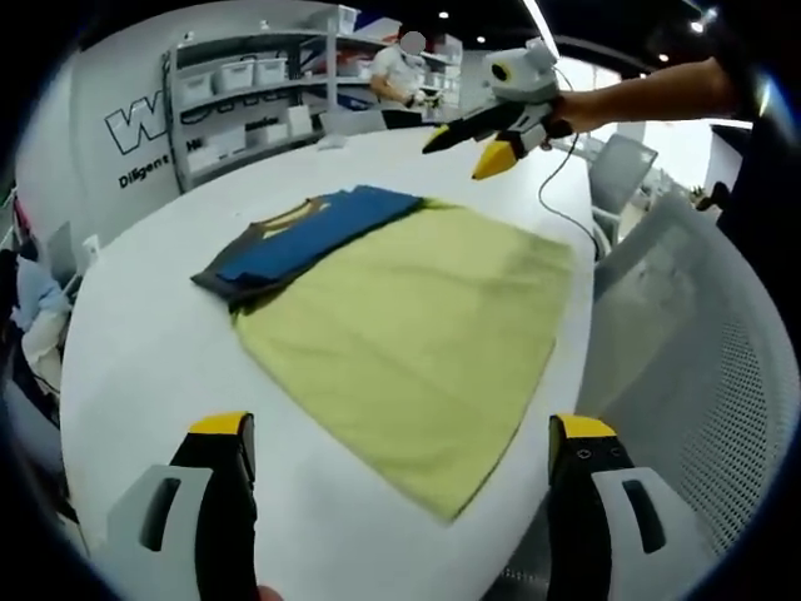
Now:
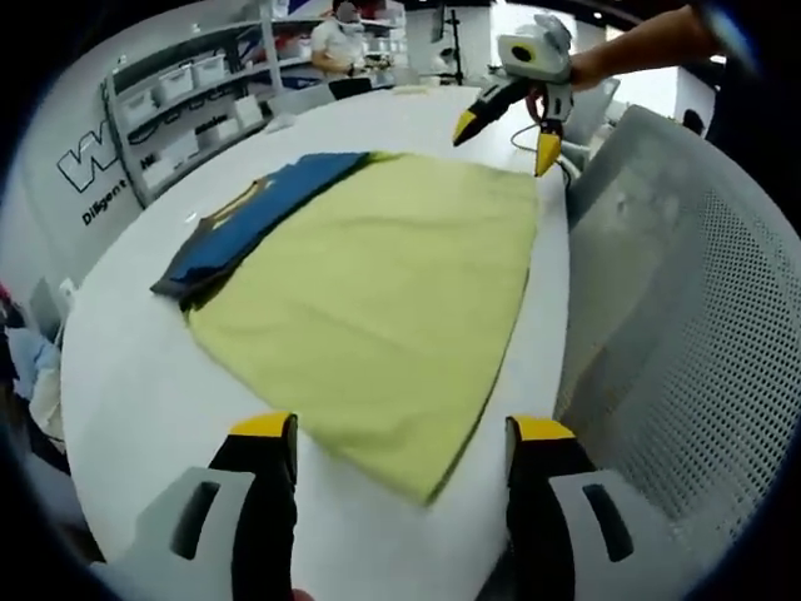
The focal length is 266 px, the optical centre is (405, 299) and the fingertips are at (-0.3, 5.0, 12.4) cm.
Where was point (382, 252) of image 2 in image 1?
[432, 301]
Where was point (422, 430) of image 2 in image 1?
[452, 462]
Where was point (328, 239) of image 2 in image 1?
[380, 277]
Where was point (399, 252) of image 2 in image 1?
[448, 304]
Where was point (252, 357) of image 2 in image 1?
[302, 374]
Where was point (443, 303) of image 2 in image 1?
[480, 357]
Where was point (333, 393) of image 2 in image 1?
[378, 420]
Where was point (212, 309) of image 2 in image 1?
[262, 319]
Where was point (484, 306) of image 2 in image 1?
[514, 365]
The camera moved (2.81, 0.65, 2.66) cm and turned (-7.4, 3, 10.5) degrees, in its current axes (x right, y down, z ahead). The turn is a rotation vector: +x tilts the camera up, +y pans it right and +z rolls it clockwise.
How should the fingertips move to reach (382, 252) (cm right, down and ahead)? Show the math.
Match in image 1: (432, 301)
Lens distortion: small
Corrected for the turn = (432, 301) rotated by (7.4, -3, -10.5) degrees = (415, 263)
Parallax in x = 415 − 382 = 33 px
Pixels from centre = 415 − 405 = 10 px
Depth = (focal length × move right − pixels from centre × move ahead) ÷ parallax = (266 × 2.81 − 10 × 2.66) ÷ 33 = (747.46 − 26.6) ÷ 33 = 720.86 ÷ 33 = 21.8 cm
Right of the camera = (x − centre x) × depth ÷ focal length = (382 − 405) × 21.8 ÷ 266 = -1.9 cm
Down from the camera = (y − centre y) × depth ÷ focal length = (252 − 299) × 21.8 ÷ 266 = -3.9 cm
From the fingertips = (right, down, depth) − fingertips = (-1.9, -3.9, 21.8) − (-0.3, 5.0, 12.4) = (-1.6, -8.9, 9.4) cm
Between the fingers? no
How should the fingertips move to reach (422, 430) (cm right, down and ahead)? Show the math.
Match in image 1: (452, 462)
Lens distortion: too large to triangulate
Depth by eye ≈ 12.5 cm
Right of the camera ≈ 0.9 cm
Down from the camera ≈ 6.7 cm
From the fingertips = (right, down, depth) − fingertips = (0.9, 6.7, 12.5) − (-0.3, 5.0, 12.4) = (1.2, 1.7, 0.1) cm
Between the fingers? maybe
